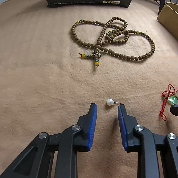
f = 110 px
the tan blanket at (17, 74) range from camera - 14.8 cm
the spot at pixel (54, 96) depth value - 13.8 cm
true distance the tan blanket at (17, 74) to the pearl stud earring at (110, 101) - 14.8 cm
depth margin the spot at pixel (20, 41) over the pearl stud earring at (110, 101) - 3.9 cm
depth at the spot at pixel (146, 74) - 15.1 cm
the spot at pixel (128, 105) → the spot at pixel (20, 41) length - 22.6 cm
